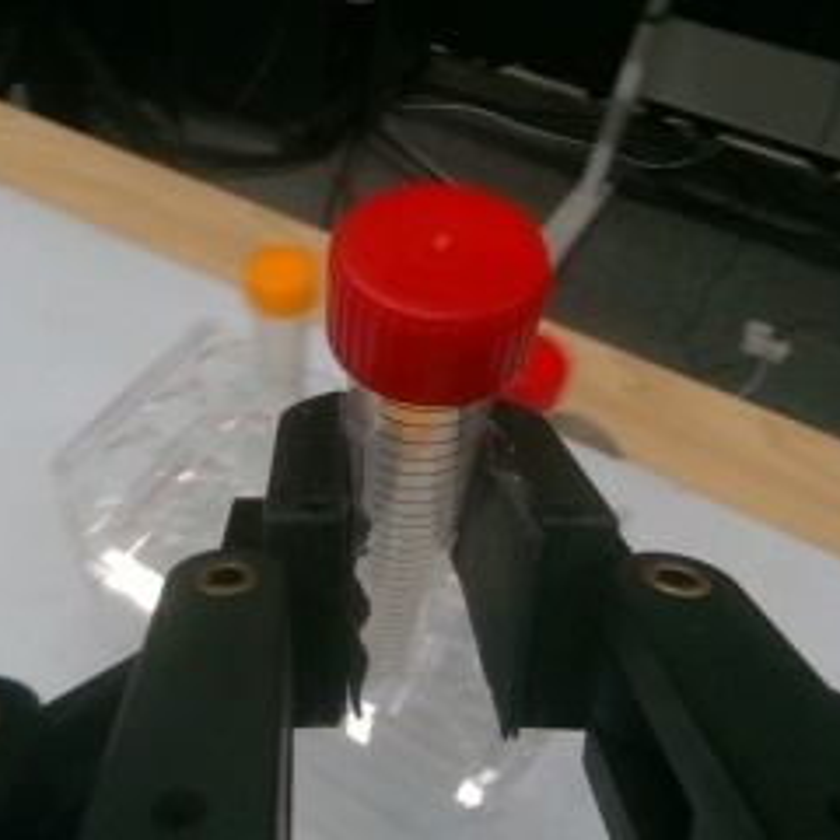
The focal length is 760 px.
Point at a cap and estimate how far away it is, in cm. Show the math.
Position in the image: (439, 253)
Edge pixels: (437, 187), (437, 404)
Size in the image = 404 - 187 = 217 px
Actual size ~ 1.8 cm
Depth = focal length * actual size / size in the image = 760 * 1.8 / 217 = 6.3 cm
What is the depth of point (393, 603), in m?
0.10
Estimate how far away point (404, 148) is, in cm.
175.8
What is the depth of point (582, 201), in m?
1.59
